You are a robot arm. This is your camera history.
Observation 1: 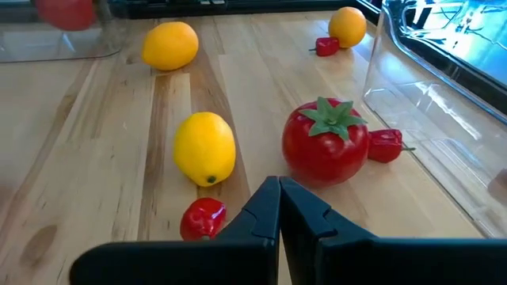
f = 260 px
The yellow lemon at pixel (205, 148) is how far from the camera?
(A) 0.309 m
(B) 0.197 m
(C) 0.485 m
B
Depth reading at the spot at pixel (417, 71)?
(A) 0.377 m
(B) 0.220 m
A
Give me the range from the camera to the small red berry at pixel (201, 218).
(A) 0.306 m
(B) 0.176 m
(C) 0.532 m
B
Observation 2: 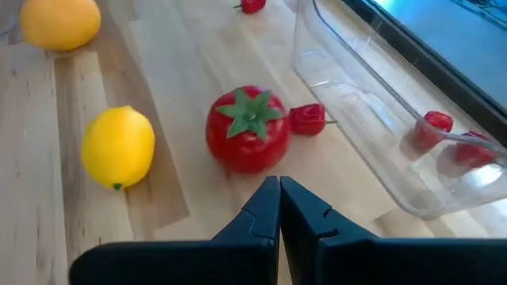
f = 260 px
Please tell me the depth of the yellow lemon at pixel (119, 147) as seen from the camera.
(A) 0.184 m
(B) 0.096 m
A
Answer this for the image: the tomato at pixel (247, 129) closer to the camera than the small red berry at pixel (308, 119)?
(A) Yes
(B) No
A
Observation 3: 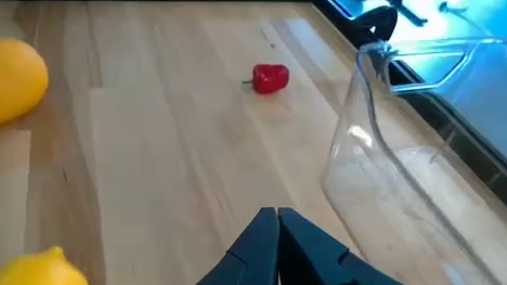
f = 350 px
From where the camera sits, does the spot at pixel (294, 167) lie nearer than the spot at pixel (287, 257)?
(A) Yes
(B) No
B
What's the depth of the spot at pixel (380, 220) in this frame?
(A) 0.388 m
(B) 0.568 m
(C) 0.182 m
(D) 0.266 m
D
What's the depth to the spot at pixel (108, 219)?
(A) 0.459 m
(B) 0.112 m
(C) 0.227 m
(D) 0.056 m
C
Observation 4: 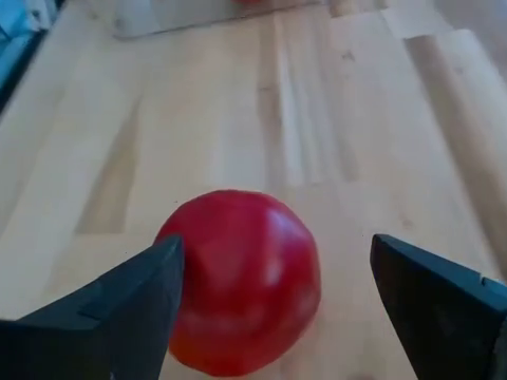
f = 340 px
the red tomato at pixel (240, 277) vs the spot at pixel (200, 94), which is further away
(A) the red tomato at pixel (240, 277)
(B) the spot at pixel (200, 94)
B
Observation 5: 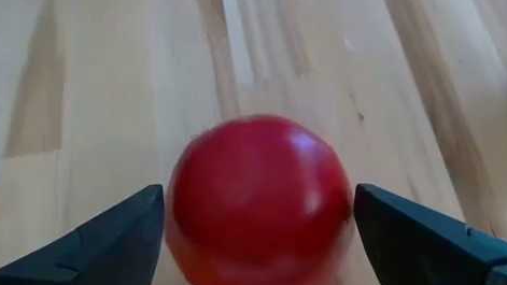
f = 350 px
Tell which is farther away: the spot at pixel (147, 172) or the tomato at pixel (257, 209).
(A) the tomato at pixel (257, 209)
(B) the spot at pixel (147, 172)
B
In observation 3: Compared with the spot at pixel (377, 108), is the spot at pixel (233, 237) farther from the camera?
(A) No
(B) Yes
A
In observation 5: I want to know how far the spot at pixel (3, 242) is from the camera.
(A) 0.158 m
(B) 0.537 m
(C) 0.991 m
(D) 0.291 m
A
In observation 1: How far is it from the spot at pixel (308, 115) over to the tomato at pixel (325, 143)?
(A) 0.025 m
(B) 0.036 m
A
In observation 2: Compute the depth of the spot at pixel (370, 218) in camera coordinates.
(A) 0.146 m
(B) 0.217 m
B
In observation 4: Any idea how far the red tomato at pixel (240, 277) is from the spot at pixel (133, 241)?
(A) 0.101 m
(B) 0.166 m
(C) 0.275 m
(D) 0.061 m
A
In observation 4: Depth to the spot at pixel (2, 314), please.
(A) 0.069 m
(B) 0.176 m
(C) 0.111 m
B
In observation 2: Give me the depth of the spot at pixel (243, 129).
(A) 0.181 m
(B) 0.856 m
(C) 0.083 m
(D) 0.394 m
A
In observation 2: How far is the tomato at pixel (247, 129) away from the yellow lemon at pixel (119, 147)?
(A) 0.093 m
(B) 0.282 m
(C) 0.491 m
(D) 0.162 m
A
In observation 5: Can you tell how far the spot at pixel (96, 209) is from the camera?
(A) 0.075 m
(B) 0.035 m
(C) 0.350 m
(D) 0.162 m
D
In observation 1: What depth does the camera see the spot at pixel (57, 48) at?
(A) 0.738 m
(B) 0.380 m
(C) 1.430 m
B
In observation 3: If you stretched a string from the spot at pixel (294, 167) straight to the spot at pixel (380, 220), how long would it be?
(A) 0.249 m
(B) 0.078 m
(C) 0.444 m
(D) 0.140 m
B
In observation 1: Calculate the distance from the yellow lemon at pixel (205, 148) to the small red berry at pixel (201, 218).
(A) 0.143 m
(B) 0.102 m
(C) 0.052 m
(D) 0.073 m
C
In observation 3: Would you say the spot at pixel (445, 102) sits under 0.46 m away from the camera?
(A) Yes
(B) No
A
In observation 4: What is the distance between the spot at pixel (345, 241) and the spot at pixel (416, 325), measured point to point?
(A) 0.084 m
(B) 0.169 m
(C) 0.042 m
A
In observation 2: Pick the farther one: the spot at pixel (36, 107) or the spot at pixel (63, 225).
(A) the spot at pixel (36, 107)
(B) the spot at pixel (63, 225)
A
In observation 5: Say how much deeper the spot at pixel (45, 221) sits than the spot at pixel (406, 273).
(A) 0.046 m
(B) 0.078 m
B
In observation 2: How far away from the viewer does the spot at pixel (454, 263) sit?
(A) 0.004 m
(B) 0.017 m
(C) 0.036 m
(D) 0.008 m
C
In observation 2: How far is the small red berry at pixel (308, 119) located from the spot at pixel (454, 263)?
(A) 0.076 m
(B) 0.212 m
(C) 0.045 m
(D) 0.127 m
B
